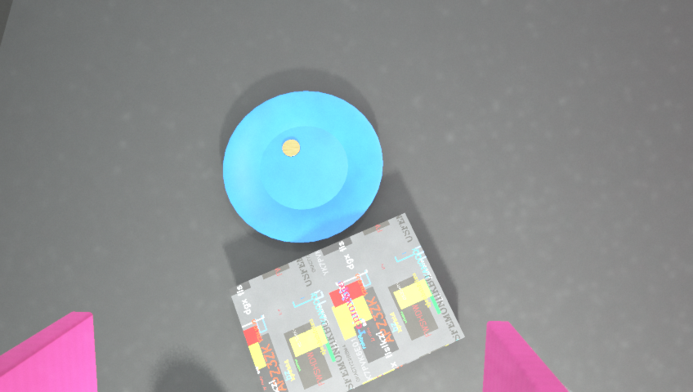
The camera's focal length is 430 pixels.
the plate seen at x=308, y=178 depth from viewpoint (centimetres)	46.0
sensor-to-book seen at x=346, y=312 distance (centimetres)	40.1
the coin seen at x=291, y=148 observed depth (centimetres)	46.7
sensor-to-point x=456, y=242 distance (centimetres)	43.9
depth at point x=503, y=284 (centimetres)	42.6
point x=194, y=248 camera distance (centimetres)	44.8
